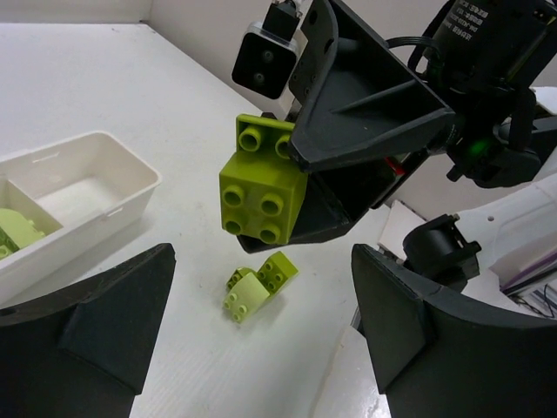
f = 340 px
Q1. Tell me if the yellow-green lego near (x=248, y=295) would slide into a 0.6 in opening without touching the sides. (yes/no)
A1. No.

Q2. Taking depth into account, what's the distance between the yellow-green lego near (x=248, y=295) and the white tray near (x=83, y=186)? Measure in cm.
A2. 22.8 cm.

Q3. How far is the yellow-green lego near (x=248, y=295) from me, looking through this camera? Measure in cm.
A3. 35.2 cm.

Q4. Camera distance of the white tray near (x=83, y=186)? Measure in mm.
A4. 389 mm.

